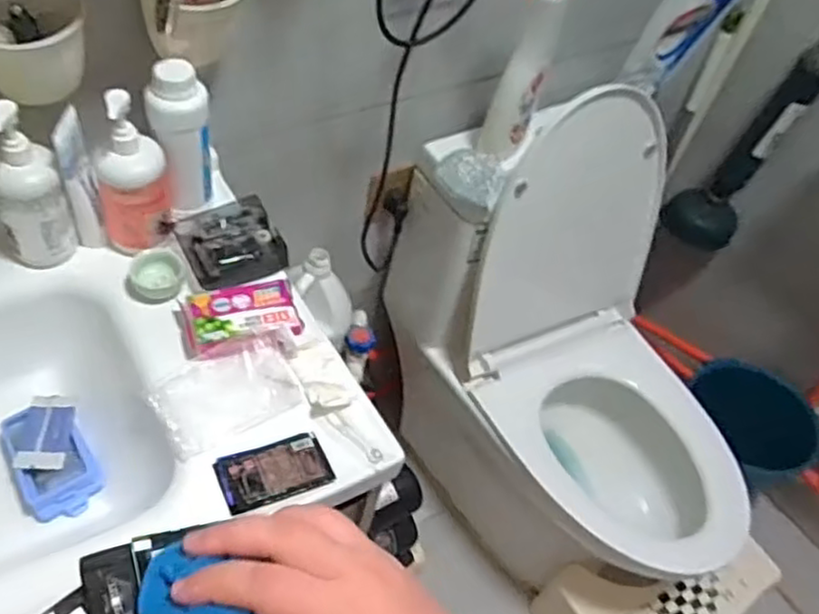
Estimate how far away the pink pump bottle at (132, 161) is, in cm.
75.6
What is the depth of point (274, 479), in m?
0.668
